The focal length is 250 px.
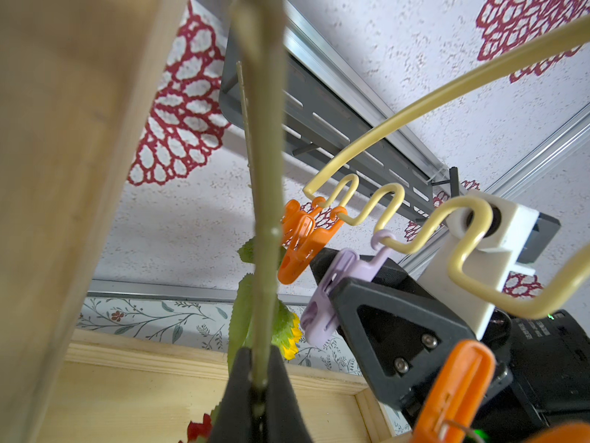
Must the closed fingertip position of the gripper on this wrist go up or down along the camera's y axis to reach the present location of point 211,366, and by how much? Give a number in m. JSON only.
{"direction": "down", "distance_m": 0.146}

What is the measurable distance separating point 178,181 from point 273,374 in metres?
0.321

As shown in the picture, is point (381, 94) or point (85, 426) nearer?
point (85, 426)

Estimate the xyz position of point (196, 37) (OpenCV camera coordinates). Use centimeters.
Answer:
(-10.1, -17.6, 23.9)

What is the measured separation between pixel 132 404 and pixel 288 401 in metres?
0.334

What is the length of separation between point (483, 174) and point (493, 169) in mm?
24

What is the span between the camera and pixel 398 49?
34.4cm

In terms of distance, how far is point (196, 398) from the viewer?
1.093 feet

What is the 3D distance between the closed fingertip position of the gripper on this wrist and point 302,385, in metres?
0.417

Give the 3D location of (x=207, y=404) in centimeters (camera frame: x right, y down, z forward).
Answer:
(-12.5, 24.2, 34.0)

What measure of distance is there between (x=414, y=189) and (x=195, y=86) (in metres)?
0.397

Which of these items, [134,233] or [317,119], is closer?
[317,119]

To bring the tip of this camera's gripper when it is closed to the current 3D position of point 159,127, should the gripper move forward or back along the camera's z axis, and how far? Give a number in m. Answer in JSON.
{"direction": "forward", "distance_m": 0.184}

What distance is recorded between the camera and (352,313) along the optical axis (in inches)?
5.48

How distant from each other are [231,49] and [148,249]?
0.323m

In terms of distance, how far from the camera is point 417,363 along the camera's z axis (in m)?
0.139

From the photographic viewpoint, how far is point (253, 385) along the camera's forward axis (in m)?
0.072

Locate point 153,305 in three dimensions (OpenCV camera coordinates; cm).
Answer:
(-23.9, 13.2, 39.0)

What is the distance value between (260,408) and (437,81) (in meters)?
0.481

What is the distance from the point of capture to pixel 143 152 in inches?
11.39

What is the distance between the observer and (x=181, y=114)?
0.281m

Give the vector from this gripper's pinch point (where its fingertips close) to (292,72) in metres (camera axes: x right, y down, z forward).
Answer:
(0.008, -0.199, 0.169)

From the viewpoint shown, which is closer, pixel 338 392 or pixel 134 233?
pixel 134 233

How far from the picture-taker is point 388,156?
1.349ft

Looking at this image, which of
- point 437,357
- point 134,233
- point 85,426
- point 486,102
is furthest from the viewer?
point 486,102

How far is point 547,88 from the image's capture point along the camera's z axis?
539mm

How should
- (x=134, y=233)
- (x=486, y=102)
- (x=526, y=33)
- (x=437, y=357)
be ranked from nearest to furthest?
(x=437, y=357), (x=134, y=233), (x=526, y=33), (x=486, y=102)
